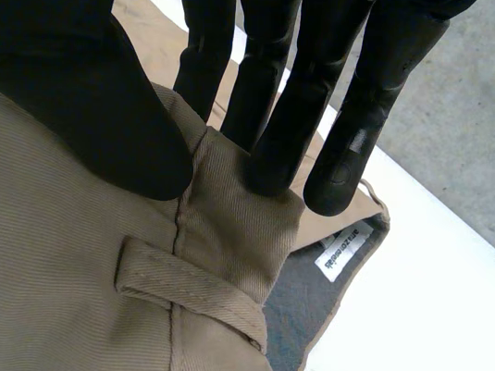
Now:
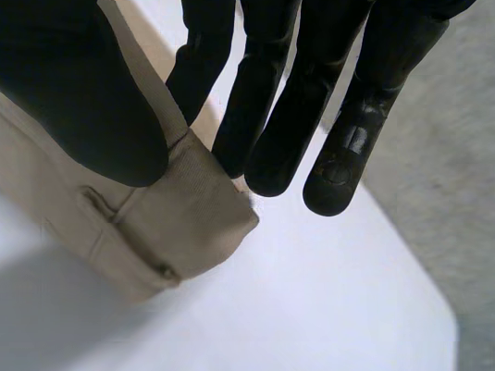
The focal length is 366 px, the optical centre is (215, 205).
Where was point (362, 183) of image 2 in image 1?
[406, 170]
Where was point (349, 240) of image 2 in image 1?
[430, 236]
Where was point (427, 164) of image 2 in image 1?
[484, 130]
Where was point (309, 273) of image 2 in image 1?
[418, 289]
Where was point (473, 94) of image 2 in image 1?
out of view
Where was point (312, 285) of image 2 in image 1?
[428, 305]
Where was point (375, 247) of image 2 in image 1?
[455, 240]
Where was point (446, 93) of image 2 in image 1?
[492, 42]
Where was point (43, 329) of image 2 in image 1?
out of view
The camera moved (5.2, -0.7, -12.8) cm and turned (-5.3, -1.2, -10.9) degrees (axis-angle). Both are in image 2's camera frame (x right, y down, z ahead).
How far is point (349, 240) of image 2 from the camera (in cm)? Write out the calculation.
Match in image 1: (430, 236)
Lens distortion: small
Corrected for the turn = (430, 236) rotated by (5.3, 1.2, 10.9) degrees = (432, 243)
Shift in x = 432 − 349 = 83 px
Pixels from centre = 432 − 215 = 217 px
Depth = (focal length × move right − pixels from centre × move ahead) ÷ shift = (366 × 5.2 − 217 × (-12.8)) ÷ 83 = (1903.2 − (-2777.6)) ÷ 83 = 4680.8 ÷ 83 = 56.4 cm
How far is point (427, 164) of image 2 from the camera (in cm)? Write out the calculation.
Match in image 1: (484, 130)
Lens distortion: small
Corrected for the turn = (484, 130) rotated by (5.3, 1.2, 10.9) degrees = (514, 148)
Shift in x = 514 − 427 = 87 px
Pixels from centre = 514 − 215 = 299 px
Depth = (focal length × move right − pixels from centre × move ahead) ÷ shift = (366 × 5.2 − 299 × (-12.8)) ÷ 87 = (1903.2 − (-3827.2)) ÷ 87 = 5730.4 ÷ 87 = 65.9 cm
